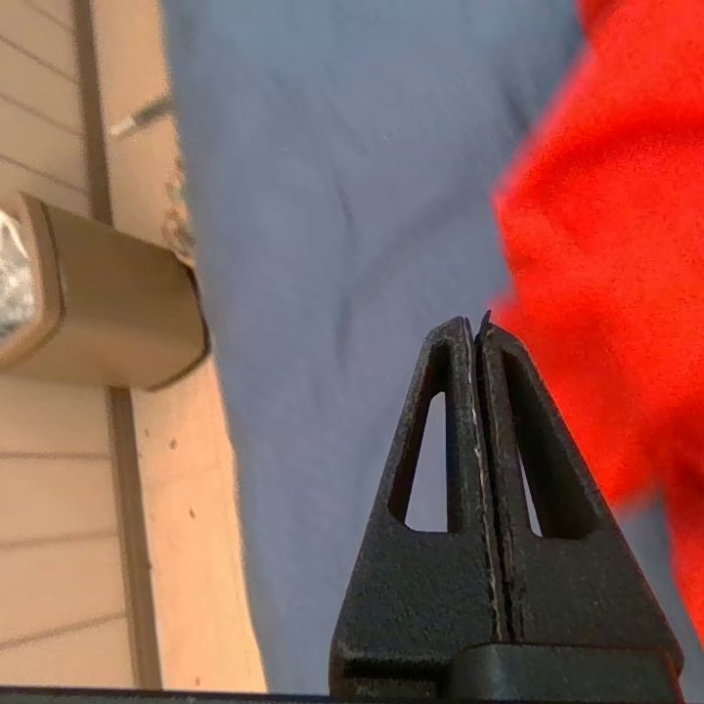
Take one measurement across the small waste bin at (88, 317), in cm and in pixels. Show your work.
Actual span ≈ 25.6 cm
Edge pixels: (69, 380), (116, 230)
Span in the image = √((116 − 69)² + (380 − 230)²) = 157 px
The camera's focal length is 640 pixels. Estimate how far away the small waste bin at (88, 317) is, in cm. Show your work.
Depth = focal length × actual span / span in the image = 640 × 25.6 / 157 = 104.4 cm
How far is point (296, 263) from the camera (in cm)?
26.0
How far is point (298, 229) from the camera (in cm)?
26.2
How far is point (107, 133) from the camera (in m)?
1.307
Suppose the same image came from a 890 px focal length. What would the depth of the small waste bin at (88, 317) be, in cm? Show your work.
Depth = focal length × actual span / span in the image = 890 × 25.6 / 157 = 145.1 cm
